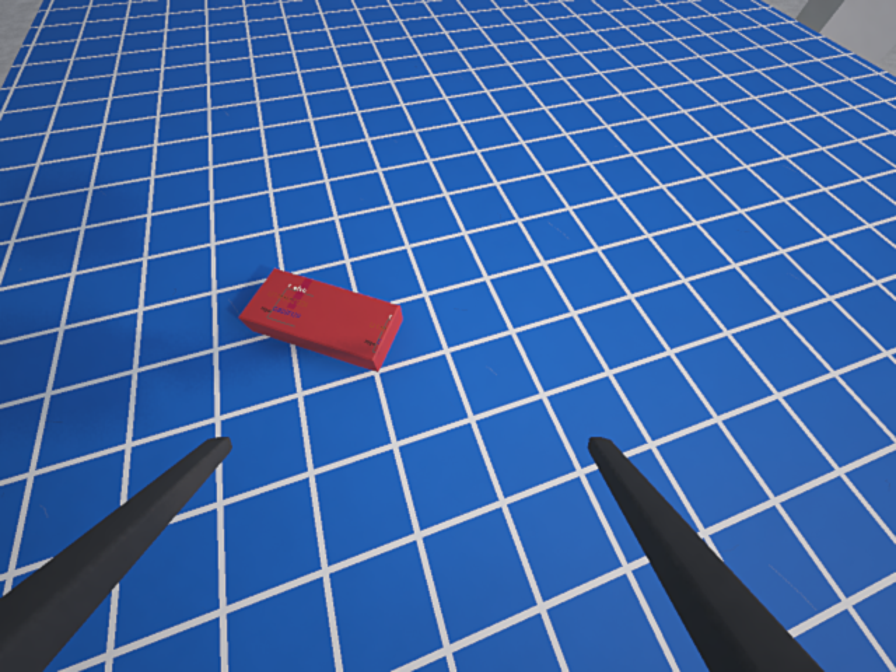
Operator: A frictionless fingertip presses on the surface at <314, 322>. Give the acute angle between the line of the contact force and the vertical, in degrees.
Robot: 0°
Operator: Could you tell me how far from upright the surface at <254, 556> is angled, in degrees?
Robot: 90°
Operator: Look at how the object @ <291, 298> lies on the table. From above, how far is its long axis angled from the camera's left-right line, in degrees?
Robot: 18°
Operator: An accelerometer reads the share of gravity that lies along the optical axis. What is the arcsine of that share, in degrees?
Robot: 62°
